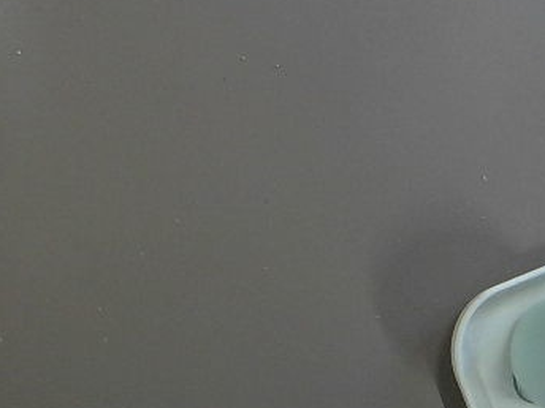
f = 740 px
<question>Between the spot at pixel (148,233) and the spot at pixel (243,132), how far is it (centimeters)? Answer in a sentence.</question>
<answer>I'd say 6.8 cm.</answer>
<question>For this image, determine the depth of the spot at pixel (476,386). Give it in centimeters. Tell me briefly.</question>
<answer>Approximately 37.2 cm.</answer>
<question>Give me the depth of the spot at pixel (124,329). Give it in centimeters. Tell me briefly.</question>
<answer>Somewhere near 34.6 cm.</answer>
